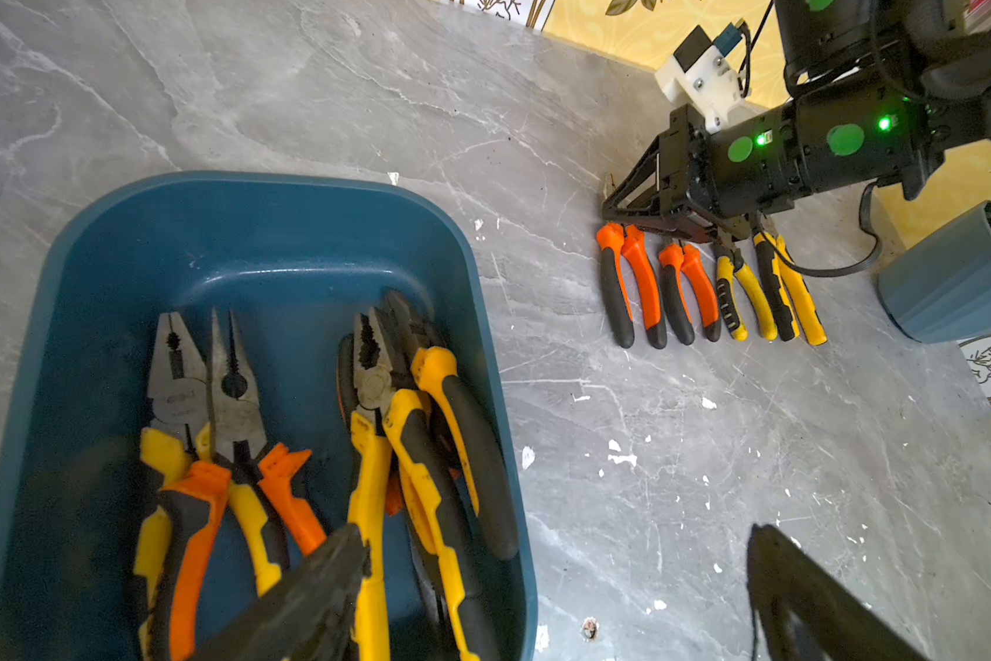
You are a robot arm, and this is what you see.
Relative to the gripper, the storage box near (278, 252) is on the left.
The fingertips would draw level with the storage box near (278, 252) after a forward move of 0.16 m.
In the gripper's camera frame, the direction toward the storage box near (278, 252) is up.
